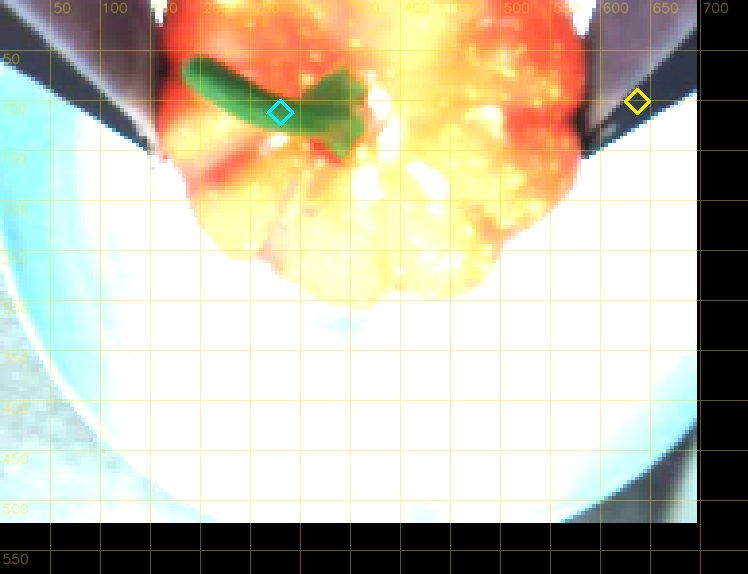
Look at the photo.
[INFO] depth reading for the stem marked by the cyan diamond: 9.7 cm
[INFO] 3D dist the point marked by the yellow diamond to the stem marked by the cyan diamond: 5.1 cm
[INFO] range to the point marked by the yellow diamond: 10.3 cm
